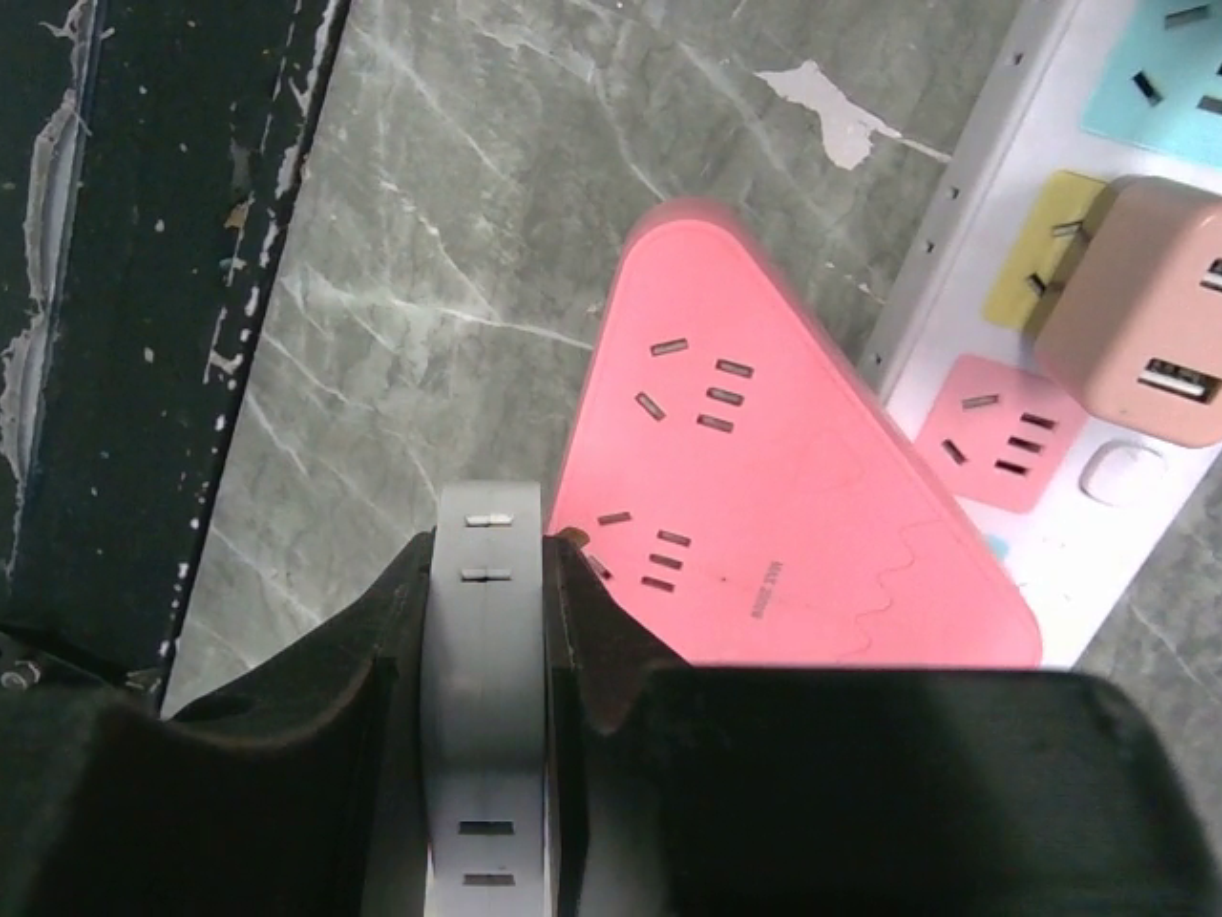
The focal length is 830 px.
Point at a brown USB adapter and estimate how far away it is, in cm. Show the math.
Location: (1180, 304)
Edges: (1139, 431), (1218, 196)
Span in the image = sqrt((1218 - 1139)^2 + (431 - 196)^2) = 248 px
Physical span ≈ 4.0 cm
Depth = focal length * physical span / span in the image = 830 * 4.0 / 248 = 13.4 cm
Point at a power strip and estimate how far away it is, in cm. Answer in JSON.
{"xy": [1074, 545], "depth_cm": 20.4}
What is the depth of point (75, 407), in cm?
27.0
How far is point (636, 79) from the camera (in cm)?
20.7
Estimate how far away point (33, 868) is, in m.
0.033
